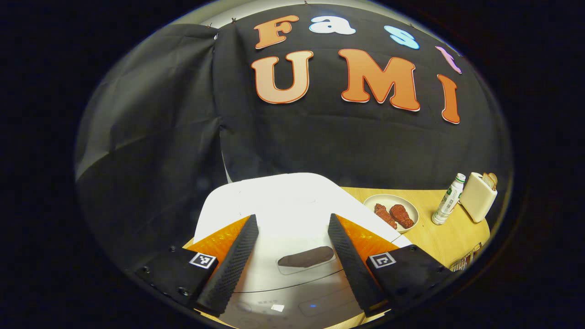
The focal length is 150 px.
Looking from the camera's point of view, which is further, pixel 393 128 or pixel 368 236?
pixel 393 128

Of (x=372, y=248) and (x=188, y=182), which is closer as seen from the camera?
(x=372, y=248)

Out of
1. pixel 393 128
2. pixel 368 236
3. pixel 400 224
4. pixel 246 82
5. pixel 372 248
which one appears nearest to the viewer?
pixel 372 248

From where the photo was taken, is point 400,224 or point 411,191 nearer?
point 400,224

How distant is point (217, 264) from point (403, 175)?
73.0 cm

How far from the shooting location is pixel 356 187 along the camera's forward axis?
2.106 feet

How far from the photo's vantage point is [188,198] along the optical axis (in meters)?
0.60

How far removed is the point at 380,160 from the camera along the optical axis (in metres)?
0.55

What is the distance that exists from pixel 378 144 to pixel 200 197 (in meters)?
0.93

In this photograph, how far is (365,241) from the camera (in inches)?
3.66

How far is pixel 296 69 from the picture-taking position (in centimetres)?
52.7

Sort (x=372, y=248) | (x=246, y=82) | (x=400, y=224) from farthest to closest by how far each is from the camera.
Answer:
(x=246, y=82), (x=400, y=224), (x=372, y=248)

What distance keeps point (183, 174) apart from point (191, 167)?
6.2 cm

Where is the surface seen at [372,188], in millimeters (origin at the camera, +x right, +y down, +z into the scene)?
(358, 122, 567)

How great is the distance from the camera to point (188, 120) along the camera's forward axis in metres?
0.58

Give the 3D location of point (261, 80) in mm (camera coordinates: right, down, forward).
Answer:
(-151, -484, 613)

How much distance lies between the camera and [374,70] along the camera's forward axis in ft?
1.27

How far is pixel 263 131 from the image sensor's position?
73.0 centimetres

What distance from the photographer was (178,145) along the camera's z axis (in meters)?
0.54

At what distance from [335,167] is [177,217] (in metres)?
0.84

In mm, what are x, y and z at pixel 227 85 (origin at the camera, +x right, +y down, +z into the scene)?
(-374, -529, 679)

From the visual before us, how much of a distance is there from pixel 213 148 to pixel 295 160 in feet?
1.59

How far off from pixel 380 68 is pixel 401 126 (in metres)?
0.29
